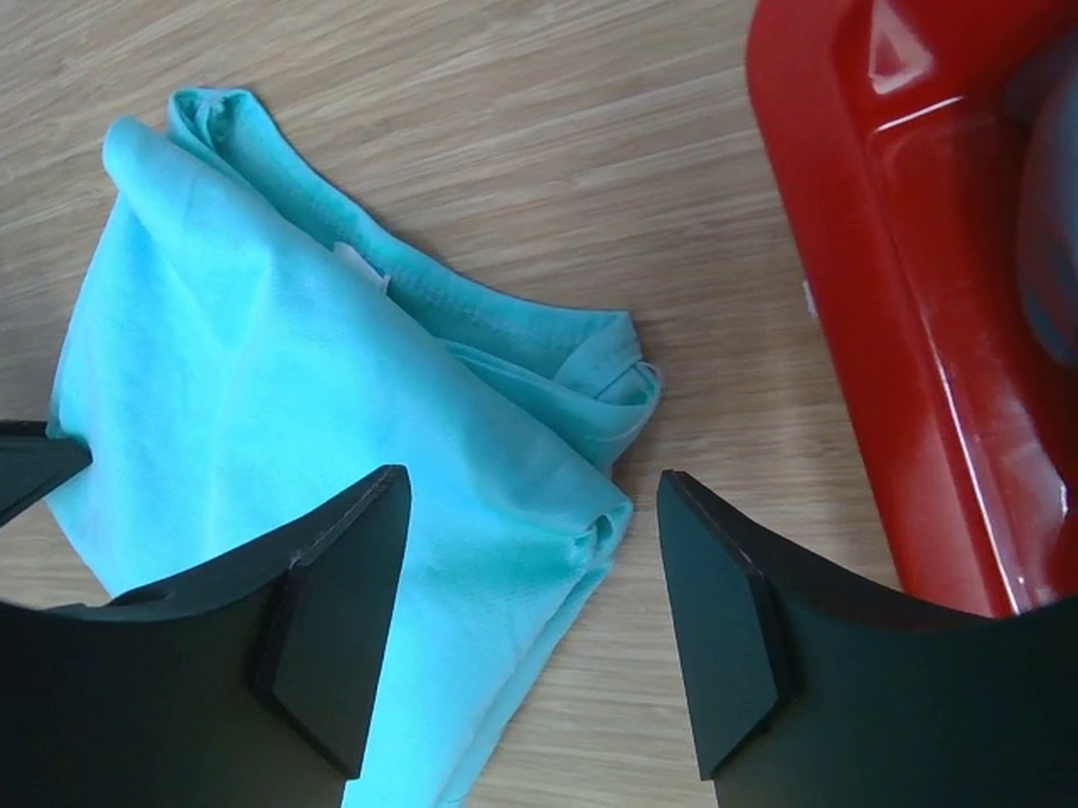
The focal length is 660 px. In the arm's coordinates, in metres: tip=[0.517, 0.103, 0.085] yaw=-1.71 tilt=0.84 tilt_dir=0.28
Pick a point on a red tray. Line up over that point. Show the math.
Red tray: pixel (841, 303)
Spot straight below the gripper: (604, 444)
Gap right in the picture: about 0.062 m
Gap up in the picture: about 0.040 m
Picture right, in the arm's axes = (cos(yaw), sin(yaw)) = (cos(-1.71), sin(-1.71)) = (-0.139, -0.990)
Picture up, in the arm's axes = (-sin(yaw), cos(yaw)) = (0.990, -0.139)
Move = gap right * picture right + gap up * picture up = 0.062 * (-0.139, -0.990) + 0.040 * (0.990, -0.139) = (0.031, -0.067) m
New position = tip + move = (0.517, 0.103) + (0.031, -0.067) = (0.548, 0.036) m
Distance to move = sqrt(0.031^2 + (-0.067)^2) = 0.074 m
Lined up before the move (within 0.02 m)? 0.074 >= 0.02, so no
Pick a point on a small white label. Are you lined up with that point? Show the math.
Small white label: pixel (359, 263)
Spot straight below the gripper: (604, 444)
Gap right in the picture: about -0.091 m
Gap up in the picture: about 0.056 m
Picture right, in the arm's axes = (cos(yaw), sin(yaw)) = (cos(-1.71), sin(-1.71)) = (-0.139, -0.990)
Picture up, in the arm's axes = (-sin(yaw), cos(yaw)) = (0.990, -0.139)
Move = gap right * picture right + gap up * picture up = -0.091 * (-0.139, -0.990) + 0.056 * (0.990, -0.139) = (0.068, 0.082) m
New position = tip + move = (0.517, 0.103) + (0.068, 0.082) = (0.585, 0.185) m
Distance to move = sqrt(0.068^2 + 0.082^2) = 0.107 m
Lined up (within 0.02 m)? 0.107 >= 0.02, so no
